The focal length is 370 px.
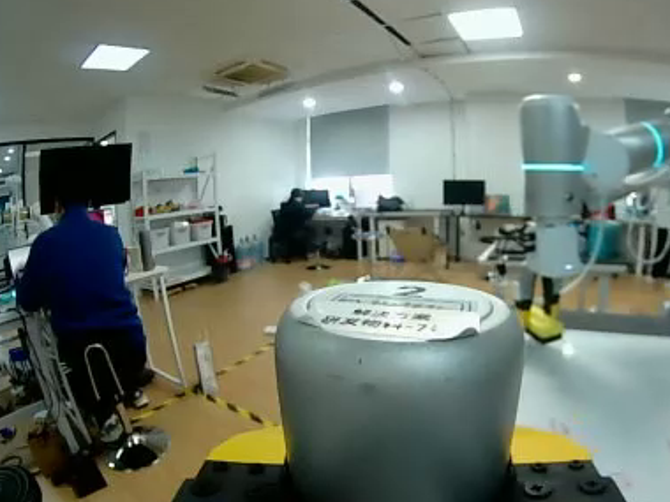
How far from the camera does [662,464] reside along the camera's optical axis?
0.237 metres

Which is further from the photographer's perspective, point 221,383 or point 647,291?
point 647,291

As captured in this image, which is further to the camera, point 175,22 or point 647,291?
point 647,291

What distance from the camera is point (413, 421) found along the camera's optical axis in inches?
2.27

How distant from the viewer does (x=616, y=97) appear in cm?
373.9

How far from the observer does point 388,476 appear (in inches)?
2.33

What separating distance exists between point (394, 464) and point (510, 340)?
0.033 m

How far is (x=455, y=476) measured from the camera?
2.32 inches

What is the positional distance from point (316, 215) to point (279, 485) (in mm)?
5711

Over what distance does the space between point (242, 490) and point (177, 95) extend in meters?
5.510

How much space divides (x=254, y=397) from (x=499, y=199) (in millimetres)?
4167

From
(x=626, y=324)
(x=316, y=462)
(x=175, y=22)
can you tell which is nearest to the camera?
(x=316, y=462)

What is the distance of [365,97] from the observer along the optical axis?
512.6cm

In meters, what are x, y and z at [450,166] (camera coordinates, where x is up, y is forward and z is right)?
(1.241, 5.118, 1.634)

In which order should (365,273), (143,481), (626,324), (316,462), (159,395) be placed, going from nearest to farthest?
(316,462)
(626,324)
(143,481)
(159,395)
(365,273)

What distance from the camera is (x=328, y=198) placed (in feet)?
19.266

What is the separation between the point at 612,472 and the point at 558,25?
11.940ft

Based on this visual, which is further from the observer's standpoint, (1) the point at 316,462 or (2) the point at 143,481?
(2) the point at 143,481

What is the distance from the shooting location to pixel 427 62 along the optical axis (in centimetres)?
375.9

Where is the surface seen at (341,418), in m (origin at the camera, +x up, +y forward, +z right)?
(-0.029, 0.061, 0.000)

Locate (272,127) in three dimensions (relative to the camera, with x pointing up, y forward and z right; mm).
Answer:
(1982, 5788, -1063)

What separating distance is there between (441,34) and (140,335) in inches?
138.03

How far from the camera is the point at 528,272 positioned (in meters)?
0.557
